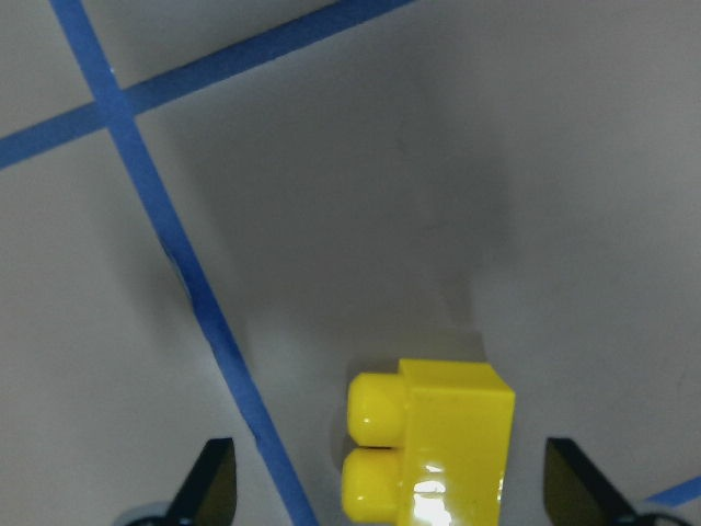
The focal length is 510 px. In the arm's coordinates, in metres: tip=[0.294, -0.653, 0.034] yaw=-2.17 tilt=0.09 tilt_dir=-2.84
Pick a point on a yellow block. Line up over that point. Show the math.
Yellow block: at (439, 416)
Going straight down, the gripper lands at: (386, 425)
Offset right in the image ≈ 0.017 m
Offset up in the image ≈ 0.005 m
Image right, in the arm's axes = (cos(yaw), sin(yaw)) = (cos(-2.17), sin(-2.17)) = (-0.564, -0.826)
Image up, in the arm's axes = (-sin(yaw), cos(yaw)) = (0.826, -0.564)
Move = offset right × image right + offset up × image up = 0.017 × (-0.564, -0.826) + 0.005 × (0.826, -0.564) = (-0.005, -0.017) m
Target = tip + move = (0.294, -0.653) + (-0.005, -0.017) = (0.289, -0.670) m
Length of the move = √((-0.005)² + (-0.017)²) = 0.018 m
Lined up already (within 0.02 m)? 0.018 < 0.02, so yes
